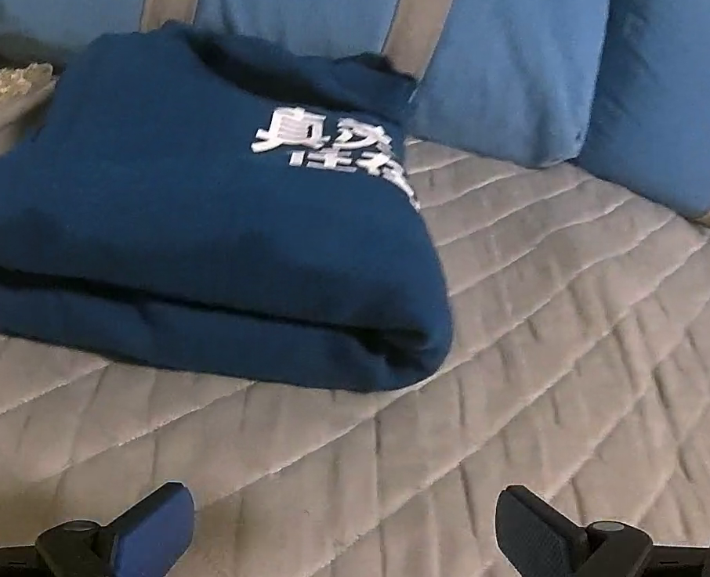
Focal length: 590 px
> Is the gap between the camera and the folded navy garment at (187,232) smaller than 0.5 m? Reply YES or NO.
YES
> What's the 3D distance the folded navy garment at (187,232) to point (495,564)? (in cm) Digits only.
18.1
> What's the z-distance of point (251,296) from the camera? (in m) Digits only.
0.234
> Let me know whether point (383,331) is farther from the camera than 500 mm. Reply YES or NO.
NO
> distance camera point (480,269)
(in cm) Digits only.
37.6
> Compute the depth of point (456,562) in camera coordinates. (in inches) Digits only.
8.1
